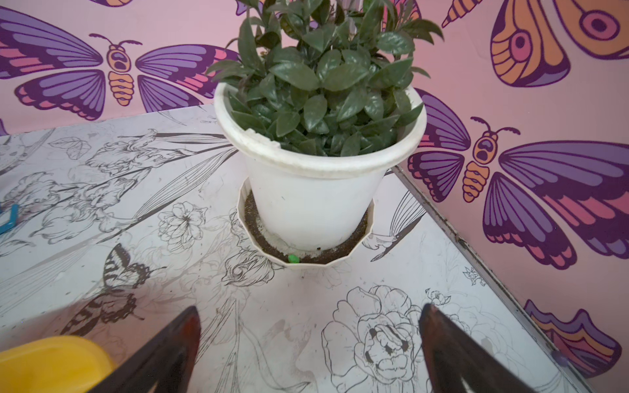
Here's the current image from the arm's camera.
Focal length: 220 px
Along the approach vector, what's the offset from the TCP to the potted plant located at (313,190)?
Looks like 3.2 in.

